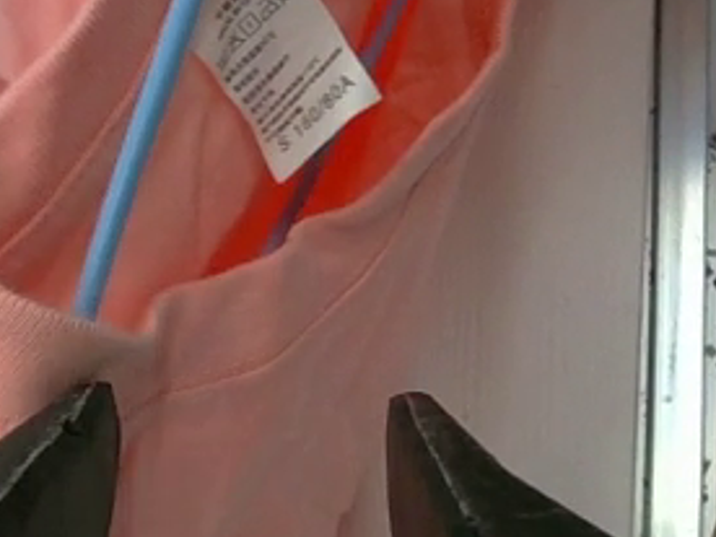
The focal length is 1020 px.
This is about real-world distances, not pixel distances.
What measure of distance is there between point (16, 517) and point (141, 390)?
6.1cm

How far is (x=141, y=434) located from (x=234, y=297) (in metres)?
0.03

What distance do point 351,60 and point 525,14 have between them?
12.43 inches

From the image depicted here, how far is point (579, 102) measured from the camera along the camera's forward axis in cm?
46.7

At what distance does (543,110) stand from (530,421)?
0.14 meters

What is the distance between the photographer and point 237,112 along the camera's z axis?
0.19 metres

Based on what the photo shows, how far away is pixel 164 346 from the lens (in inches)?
6.38

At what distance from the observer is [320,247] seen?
18.1cm

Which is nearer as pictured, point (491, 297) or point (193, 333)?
point (193, 333)

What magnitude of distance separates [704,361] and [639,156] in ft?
0.30

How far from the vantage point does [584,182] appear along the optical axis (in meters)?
0.46

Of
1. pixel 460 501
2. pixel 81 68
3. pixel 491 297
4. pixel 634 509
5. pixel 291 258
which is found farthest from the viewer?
pixel 491 297

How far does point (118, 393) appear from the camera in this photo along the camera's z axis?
157 mm

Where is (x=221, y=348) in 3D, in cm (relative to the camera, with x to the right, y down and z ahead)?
(-2.3, 1.4, 17.1)

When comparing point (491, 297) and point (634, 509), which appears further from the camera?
point (491, 297)

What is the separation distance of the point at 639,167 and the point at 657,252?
0.127 ft

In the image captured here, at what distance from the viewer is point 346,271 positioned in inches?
7.38

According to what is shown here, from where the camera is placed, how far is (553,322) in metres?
0.44

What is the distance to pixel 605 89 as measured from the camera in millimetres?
466

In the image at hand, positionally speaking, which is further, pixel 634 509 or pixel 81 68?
pixel 634 509

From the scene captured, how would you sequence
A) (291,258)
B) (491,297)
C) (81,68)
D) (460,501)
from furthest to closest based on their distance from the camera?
1. (491,297)
2. (291,258)
3. (81,68)
4. (460,501)

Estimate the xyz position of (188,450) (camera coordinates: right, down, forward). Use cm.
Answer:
(-2.9, 3.1, 17.2)

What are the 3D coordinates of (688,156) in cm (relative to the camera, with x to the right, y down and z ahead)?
(14.3, -4.8, 45.4)
